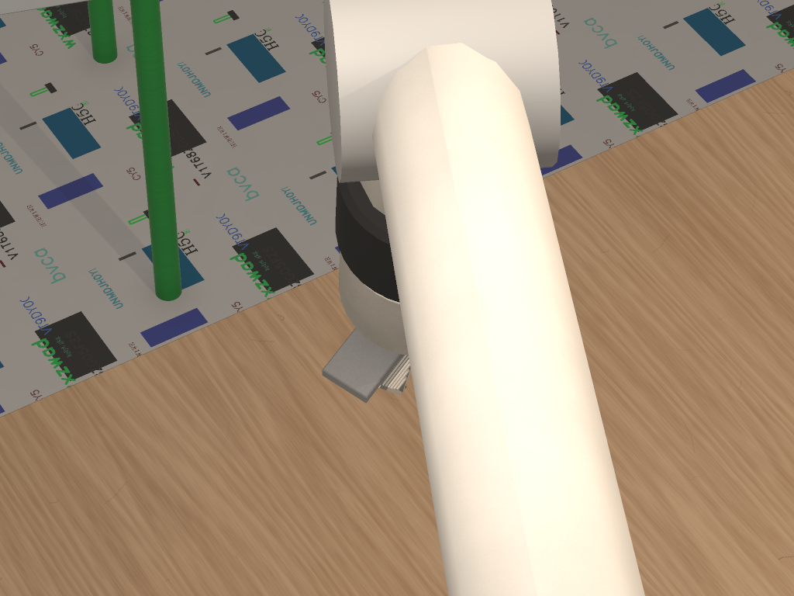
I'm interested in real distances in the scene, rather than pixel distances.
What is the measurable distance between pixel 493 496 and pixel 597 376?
0.921 m

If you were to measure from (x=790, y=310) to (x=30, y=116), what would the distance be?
162.3 cm

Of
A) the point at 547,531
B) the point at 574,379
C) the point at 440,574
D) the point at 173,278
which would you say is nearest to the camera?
the point at 547,531

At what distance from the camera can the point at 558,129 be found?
1103 millimetres

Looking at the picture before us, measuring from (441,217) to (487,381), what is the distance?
94 mm

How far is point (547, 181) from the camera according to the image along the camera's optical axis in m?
1.922

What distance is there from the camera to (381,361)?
1262 mm

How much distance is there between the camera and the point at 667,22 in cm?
342.2

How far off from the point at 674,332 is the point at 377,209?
679 mm

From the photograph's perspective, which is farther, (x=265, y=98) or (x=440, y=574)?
(x=265, y=98)

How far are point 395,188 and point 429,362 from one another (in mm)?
102

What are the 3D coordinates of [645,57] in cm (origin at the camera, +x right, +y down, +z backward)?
(28.3, -27.4, -338.1)

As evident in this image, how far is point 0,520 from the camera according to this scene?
1.731m

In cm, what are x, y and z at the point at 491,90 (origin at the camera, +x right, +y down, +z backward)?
(3.4, -7.5, -107.2)

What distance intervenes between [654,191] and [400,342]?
0.691m

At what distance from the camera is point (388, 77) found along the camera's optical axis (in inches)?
42.86

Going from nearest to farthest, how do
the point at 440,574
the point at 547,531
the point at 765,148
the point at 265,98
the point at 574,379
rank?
1. the point at 547,531
2. the point at 574,379
3. the point at 440,574
4. the point at 765,148
5. the point at 265,98

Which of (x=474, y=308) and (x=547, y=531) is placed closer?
(x=547, y=531)

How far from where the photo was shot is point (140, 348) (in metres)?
3.077

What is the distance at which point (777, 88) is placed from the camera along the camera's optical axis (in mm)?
1982

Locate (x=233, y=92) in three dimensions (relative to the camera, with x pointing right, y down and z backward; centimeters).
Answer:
(-18.4, -23.1, -334.1)

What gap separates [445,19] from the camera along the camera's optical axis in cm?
109.4

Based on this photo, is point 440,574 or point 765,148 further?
point 765,148
